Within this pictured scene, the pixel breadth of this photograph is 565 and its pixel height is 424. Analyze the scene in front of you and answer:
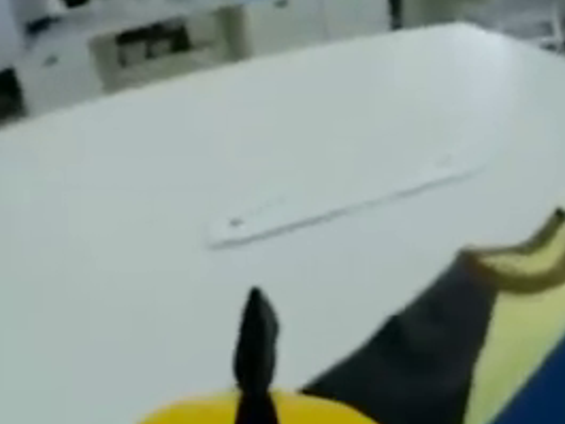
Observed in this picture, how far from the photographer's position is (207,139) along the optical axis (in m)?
0.614

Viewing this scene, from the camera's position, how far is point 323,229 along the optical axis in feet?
1.323

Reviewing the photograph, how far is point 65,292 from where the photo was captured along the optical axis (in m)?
0.370

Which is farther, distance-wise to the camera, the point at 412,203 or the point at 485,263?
the point at 412,203

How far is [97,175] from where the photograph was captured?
569 millimetres

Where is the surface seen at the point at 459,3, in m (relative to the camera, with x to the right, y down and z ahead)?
(1.149, -1.319, 2.520)

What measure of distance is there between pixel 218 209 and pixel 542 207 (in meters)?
0.319

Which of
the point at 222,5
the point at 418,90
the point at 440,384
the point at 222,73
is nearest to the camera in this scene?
the point at 440,384

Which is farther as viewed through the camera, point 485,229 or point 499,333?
point 485,229

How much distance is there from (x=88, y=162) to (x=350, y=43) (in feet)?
2.060

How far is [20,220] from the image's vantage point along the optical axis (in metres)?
0.500

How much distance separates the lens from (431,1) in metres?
2.622

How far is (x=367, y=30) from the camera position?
7.557ft

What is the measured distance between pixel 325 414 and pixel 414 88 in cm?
64.9

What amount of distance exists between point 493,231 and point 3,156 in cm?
79.2

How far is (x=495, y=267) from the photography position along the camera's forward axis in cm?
31.5

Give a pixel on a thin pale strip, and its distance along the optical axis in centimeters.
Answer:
[344,201], 43.2 centimeters

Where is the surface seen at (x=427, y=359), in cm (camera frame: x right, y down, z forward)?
(9.0, 9.0, 26.0)
